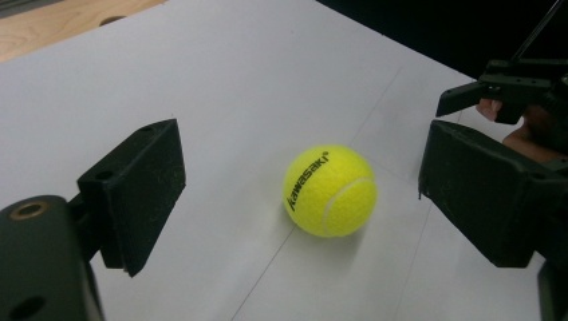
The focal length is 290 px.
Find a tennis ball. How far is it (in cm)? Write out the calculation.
Pixel: (330, 189)
Edges: (283, 190), (377, 190)
Apparent size = 377 - 283 = 94 px
True size ~ 6.4 cm
Depth = focal length * true size / apparent size = 290 * 6.4 / 94 = 19.7 cm
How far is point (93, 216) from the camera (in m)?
0.067
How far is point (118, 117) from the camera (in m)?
0.252
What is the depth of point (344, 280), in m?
0.211
